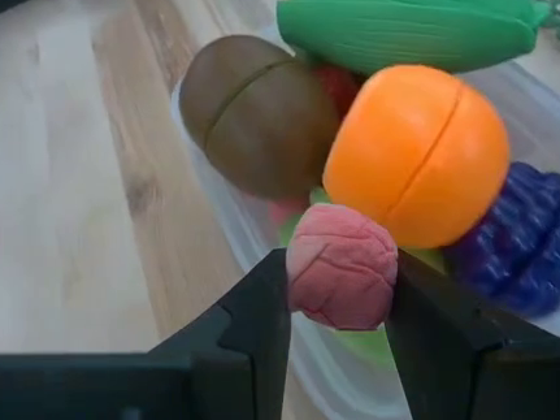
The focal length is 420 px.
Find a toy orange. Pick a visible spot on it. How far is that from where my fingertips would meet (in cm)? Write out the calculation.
Where the fingertips would meet: at (336, 263), depth ~ 10.9 cm
Toy orange: at (419, 157), depth ~ 10.5 cm
Forward = object depth - fingertip depth = 10.5 - 10.9 = -0.4 cm
Right of the fingertips ~ 2.0 cm
Down from the fingertips ~ -2.7 cm
Total distance = sqrt(forward**2 + right**2 + down**2) = sqrt((-0.4)**2 + 2.0**2 + (-2.7)**2) = 3.4 cm
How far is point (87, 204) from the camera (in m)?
0.24
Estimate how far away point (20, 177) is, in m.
0.27
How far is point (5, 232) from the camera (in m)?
0.25
